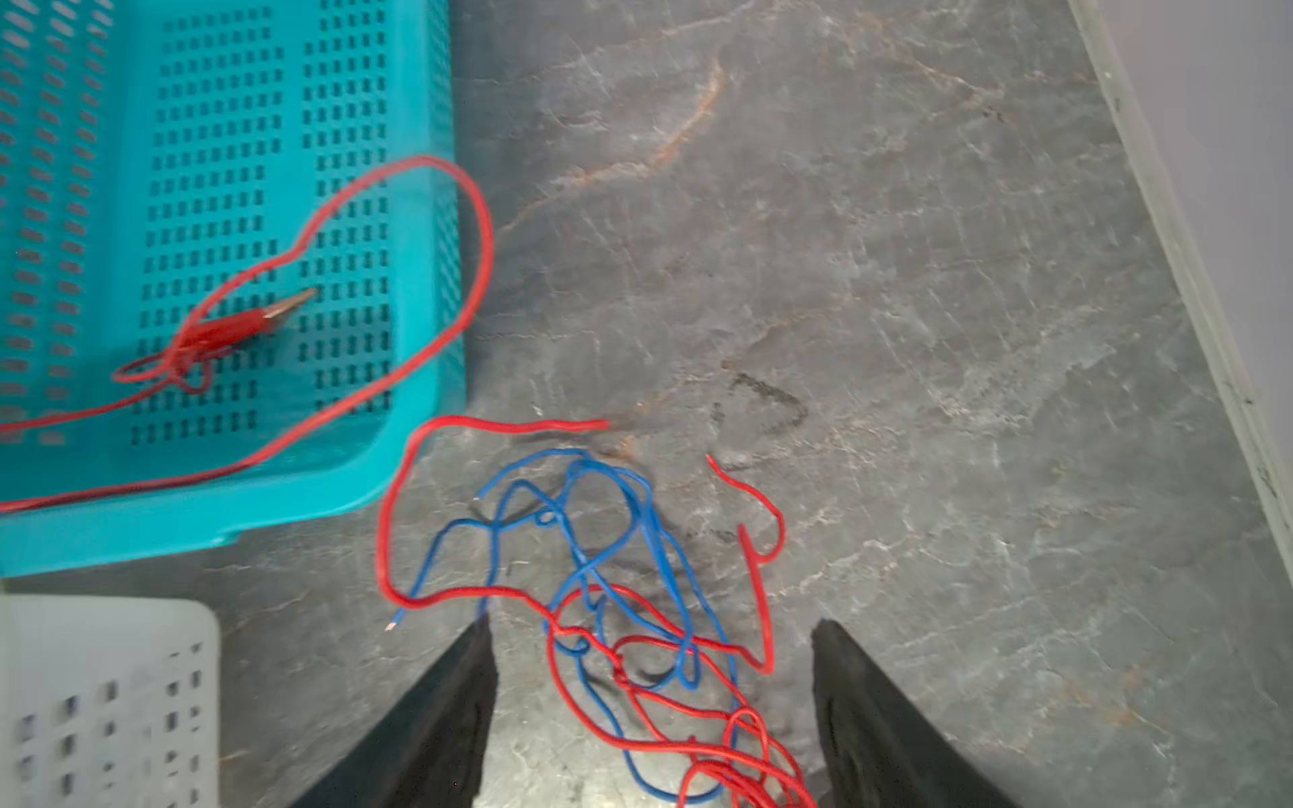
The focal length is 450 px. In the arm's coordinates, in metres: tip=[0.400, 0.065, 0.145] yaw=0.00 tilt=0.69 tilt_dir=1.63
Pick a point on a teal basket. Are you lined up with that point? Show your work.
Teal basket: at (190, 119)
Where the gripper would land if lowered vertically: (661, 559)
Offset right in the image ≈ -0.280 m
Offset up in the image ≈ 0.237 m
Image right, in the arm's axes = (cos(yaw), sin(yaw)) = (cos(0.00), sin(0.00)) = (1.000, 0.000)
Image up, in the arm's axes = (-sin(yaw), cos(yaw)) = (0.000, 1.000)
Move = offset right * image right + offset up * image up = -0.280 * (1.000, 0.000) + 0.237 * (0.000, 1.000) = (-0.280, 0.237) m
Target = tip + move = (0.400, 0.065) + (-0.280, 0.237) = (0.120, 0.302) m
Distance to move = sqrt((-0.280)^2 + 0.237^2) = 0.367 m
Lined up (within 0.02 m)? 0.367 >= 0.02, so no
